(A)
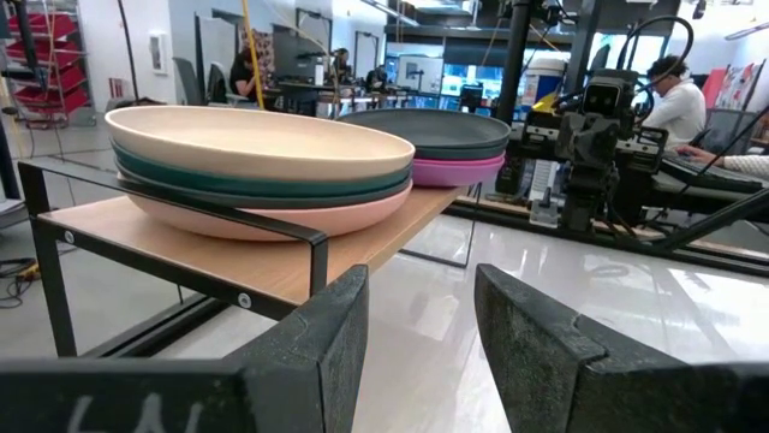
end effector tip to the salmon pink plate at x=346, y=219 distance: 12cm
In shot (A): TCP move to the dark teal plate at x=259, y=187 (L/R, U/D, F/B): 7cm left / 1cm up / 9cm forward
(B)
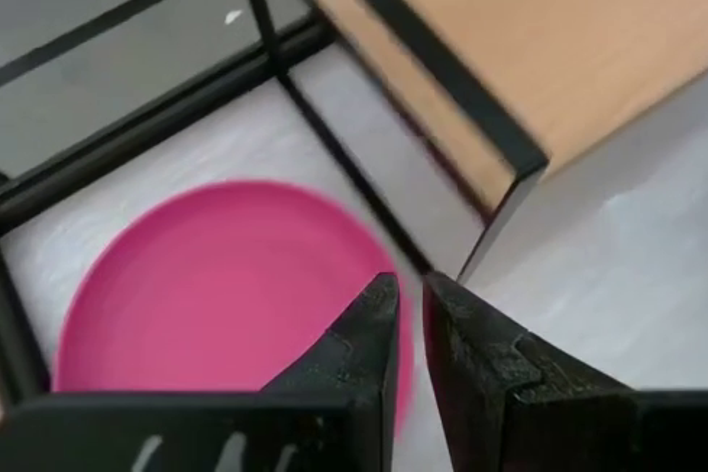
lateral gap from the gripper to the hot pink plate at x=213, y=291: 11cm left
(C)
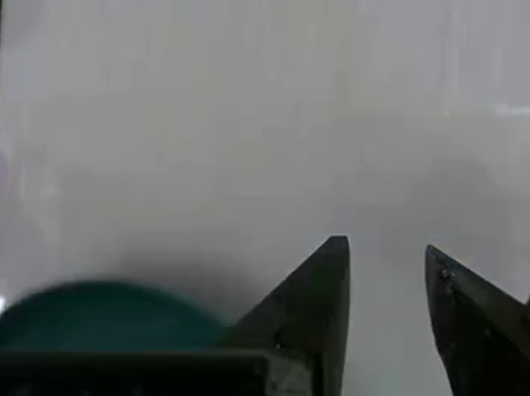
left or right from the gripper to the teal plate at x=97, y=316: left
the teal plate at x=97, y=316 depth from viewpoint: 24cm
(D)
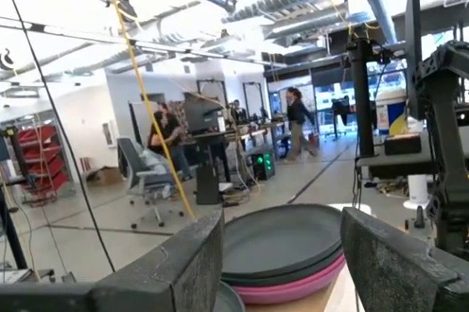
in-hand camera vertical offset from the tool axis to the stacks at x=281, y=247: 17cm down
